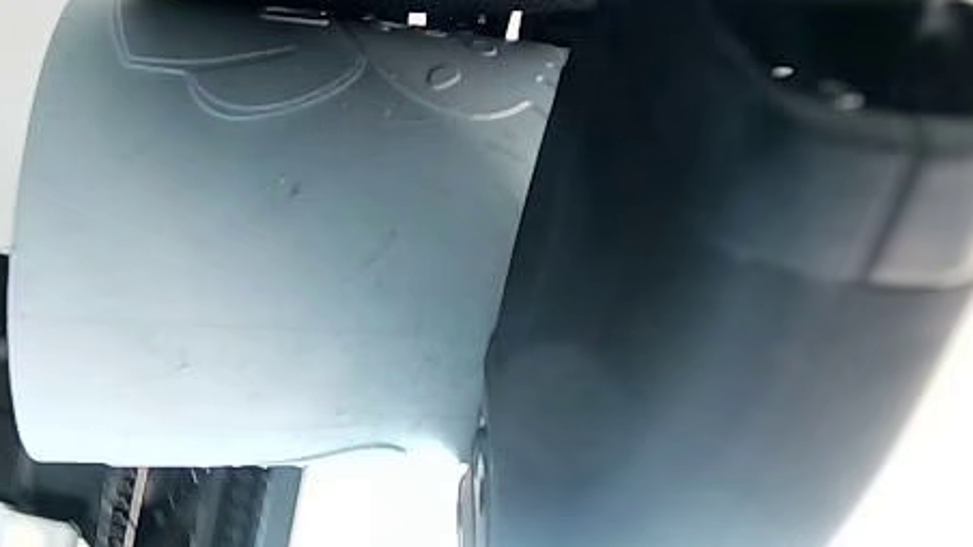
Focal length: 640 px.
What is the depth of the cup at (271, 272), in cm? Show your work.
Physical span ≈ 5.8 cm
Edges: (247, 464), (304, 26)
Span in pixels = √((304 - 247)² + (464 - 26)²) = 442 px
Distance from the camera = focal length × physical span / span in pixels = 640 × 5.8 / 442 = 8.4 cm
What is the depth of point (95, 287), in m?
0.076
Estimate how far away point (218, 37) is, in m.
0.085
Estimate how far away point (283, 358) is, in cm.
7.7
